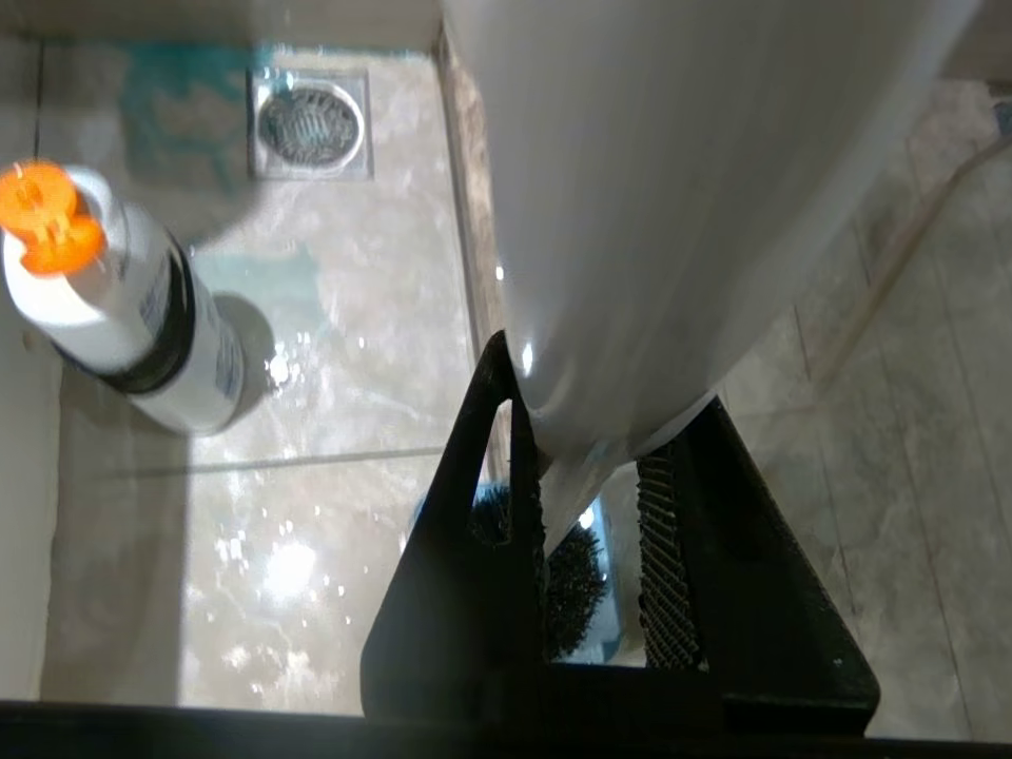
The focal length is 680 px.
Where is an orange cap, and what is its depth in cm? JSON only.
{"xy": [31, 193], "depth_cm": 26.1}
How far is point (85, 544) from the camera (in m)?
0.466
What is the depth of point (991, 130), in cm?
73.7
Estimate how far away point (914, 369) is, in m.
0.627
